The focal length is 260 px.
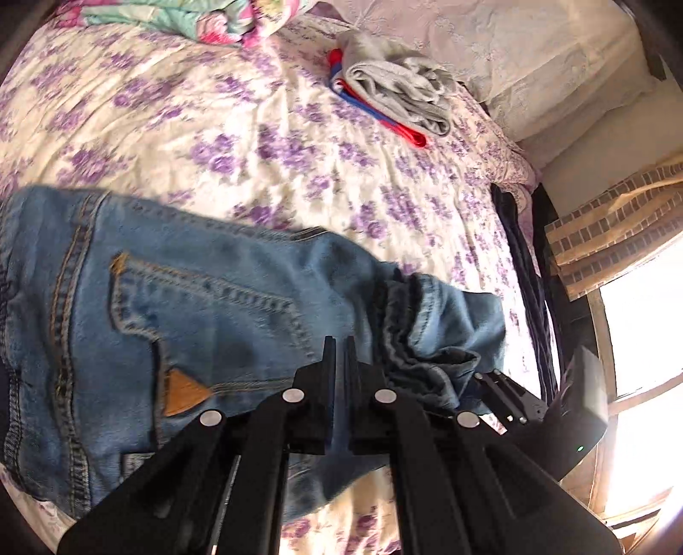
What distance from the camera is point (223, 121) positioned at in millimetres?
178

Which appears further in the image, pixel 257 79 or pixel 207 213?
pixel 257 79

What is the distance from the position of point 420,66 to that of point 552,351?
2.607 ft

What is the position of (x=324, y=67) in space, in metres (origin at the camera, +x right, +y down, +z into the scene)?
(-0.026, -0.370, 0.346)

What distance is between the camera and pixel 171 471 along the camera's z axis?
0.043 meters

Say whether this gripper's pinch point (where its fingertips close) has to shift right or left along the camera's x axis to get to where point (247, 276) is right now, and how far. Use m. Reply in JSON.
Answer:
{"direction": "left", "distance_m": 0.050}

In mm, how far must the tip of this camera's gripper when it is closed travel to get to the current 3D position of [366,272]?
77

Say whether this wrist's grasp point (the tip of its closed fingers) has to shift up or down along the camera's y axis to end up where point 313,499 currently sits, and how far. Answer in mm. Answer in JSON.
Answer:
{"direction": "down", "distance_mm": 84}

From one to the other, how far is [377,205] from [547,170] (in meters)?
1.029

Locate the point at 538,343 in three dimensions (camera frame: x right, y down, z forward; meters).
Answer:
(0.461, 0.145, 0.468)

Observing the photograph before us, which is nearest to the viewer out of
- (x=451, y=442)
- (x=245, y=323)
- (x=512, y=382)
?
(x=451, y=442)

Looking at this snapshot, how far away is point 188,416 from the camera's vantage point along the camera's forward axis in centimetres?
8.8

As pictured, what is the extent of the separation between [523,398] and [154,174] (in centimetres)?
34.4

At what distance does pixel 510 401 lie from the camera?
18.1cm

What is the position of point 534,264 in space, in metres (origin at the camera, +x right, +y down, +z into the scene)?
(0.655, -0.052, 0.704)

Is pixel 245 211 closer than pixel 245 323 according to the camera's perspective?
No

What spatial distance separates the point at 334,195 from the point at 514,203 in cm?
71.6

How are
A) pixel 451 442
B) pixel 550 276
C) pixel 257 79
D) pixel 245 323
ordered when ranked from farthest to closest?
pixel 550 276 → pixel 257 79 → pixel 245 323 → pixel 451 442

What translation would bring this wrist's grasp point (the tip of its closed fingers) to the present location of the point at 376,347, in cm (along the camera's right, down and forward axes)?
(2.7, 1.4, 5.6)

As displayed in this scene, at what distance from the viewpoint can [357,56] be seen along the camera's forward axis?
27.5 cm

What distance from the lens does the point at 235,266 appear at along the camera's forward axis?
133mm

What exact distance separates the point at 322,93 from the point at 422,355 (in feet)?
1.157

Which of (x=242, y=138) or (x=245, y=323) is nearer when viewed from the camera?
(x=245, y=323)

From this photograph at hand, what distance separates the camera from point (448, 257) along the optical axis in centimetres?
32.8

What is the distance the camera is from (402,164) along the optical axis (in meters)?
0.356

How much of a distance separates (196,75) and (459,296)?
335 millimetres

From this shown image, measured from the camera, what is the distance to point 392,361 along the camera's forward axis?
18.3 cm
